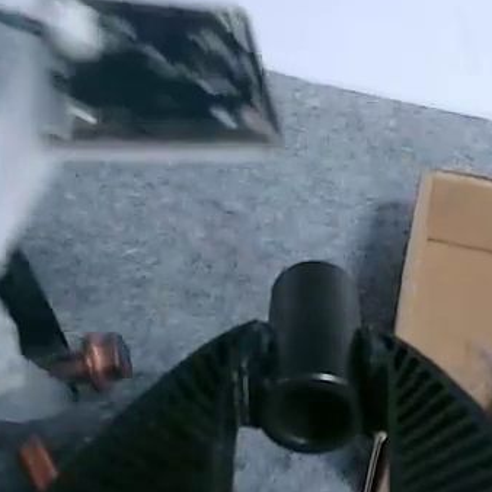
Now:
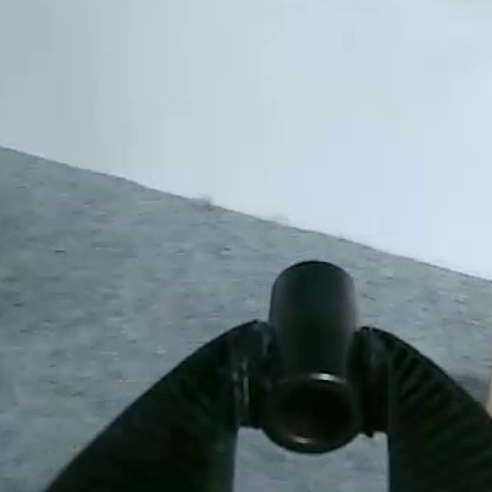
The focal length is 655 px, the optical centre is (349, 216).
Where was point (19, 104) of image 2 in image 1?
out of view
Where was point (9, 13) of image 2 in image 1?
out of view
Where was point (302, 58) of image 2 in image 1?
out of view
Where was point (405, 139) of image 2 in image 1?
out of view
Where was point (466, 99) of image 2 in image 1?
out of view
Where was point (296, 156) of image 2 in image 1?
out of view
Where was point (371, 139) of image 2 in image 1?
out of view
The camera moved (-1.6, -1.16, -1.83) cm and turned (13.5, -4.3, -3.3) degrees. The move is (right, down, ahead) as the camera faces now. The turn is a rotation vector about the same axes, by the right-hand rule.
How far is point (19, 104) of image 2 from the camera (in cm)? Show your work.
In image 1: out of view, so can't triangulate
Estimated depth ≈ 55.3 cm
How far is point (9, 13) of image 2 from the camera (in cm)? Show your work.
In image 1: out of view, so can't triangulate
Estimated depth ≈ 52.2 cm
